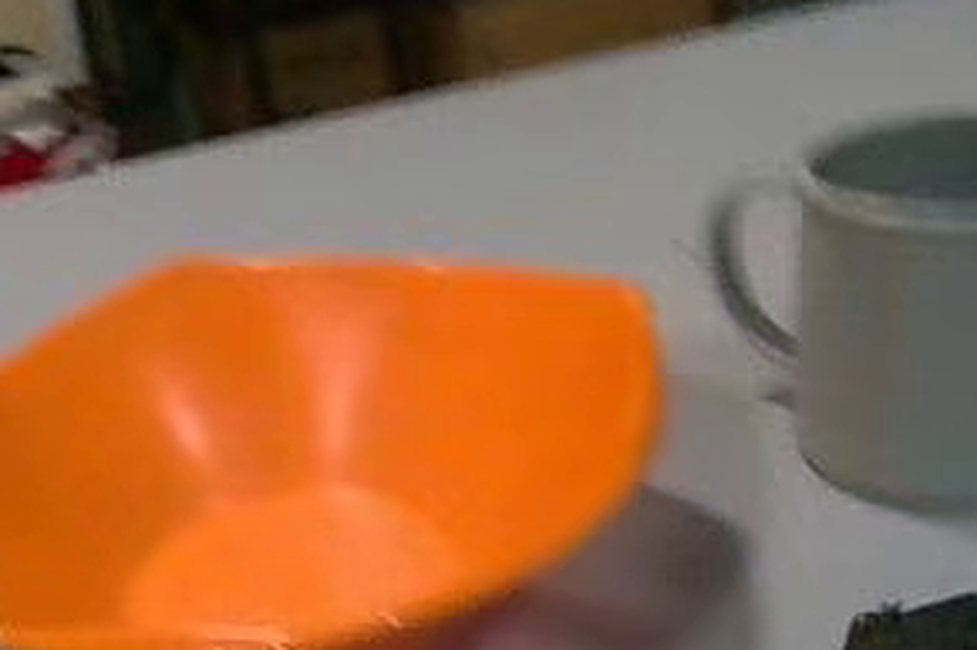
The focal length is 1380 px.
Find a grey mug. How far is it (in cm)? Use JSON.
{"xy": [961, 294], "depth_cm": 31.8}
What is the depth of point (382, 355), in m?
0.392
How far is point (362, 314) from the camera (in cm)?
39.6
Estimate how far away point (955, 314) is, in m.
0.321
